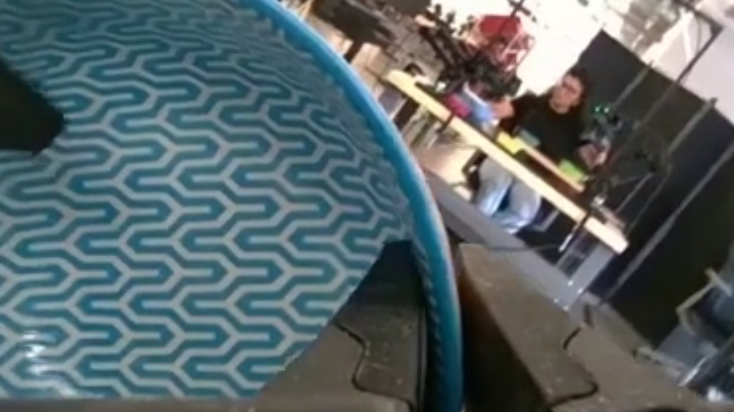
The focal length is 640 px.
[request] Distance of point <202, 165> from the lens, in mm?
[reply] Approx. 138 mm.
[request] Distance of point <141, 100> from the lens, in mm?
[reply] Approx. 137 mm.
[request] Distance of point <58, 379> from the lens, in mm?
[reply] Approx. 140 mm.
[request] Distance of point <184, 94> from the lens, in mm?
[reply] Approx. 135 mm.
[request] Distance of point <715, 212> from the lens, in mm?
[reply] Approx. 4001 mm.
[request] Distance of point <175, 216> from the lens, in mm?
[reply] Approx. 140 mm.
